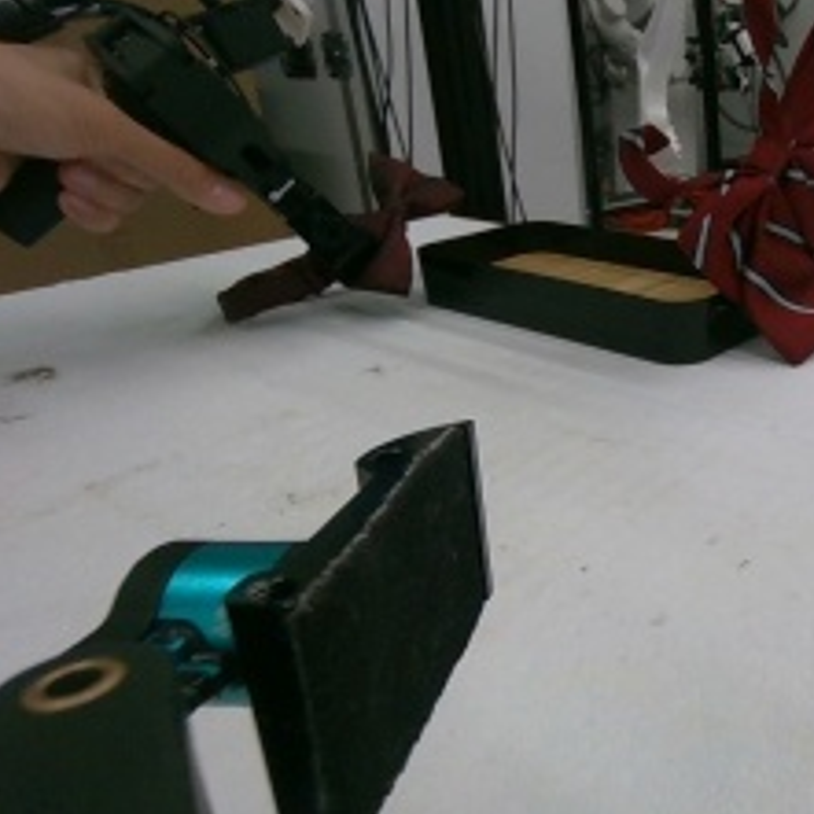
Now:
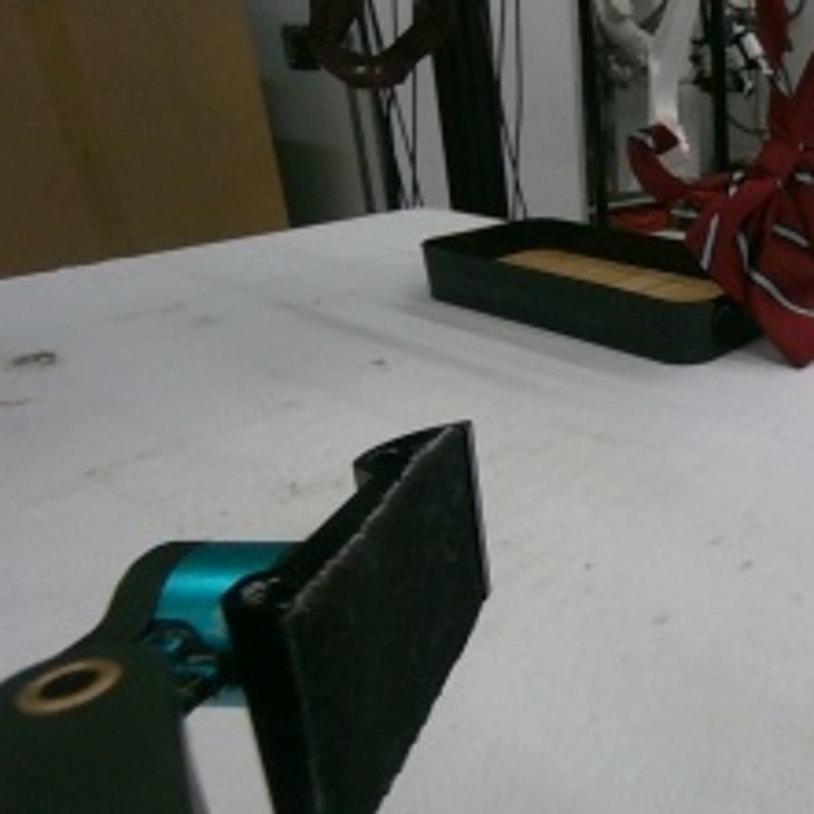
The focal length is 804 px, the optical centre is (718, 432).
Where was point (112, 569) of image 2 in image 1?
[112, 579]
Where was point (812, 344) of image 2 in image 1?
[807, 341]
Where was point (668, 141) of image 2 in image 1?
[659, 141]
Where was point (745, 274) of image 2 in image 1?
[739, 272]
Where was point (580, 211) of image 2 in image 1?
[578, 213]
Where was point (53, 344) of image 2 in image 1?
[52, 359]
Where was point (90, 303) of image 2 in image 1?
[88, 317]
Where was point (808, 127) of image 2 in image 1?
[799, 123]
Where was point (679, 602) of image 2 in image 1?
[676, 603]
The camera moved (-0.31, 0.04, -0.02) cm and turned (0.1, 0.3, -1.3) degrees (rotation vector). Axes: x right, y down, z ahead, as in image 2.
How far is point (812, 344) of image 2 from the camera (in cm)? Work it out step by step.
In image 1: (807, 341)
Lens distortion: small
Without the rotation = (807, 341) rotated by (-0.1, -0.3, 1.3) degrees = (805, 344)
Parallax in x = 805 - 812 = -7 px, too small to triangulate
Estimated depth ≈ 36.5 cm
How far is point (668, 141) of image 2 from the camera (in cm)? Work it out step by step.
In image 1: (659, 141)
Lens distortion: small
Without the rotation = (659, 141) rotated by (-0.1, -0.3, 1.3) degrees = (661, 141)
Parallax in x = 661 - 668 = -7 px, too small to triangulate
Estimated depth ≈ 34.5 cm
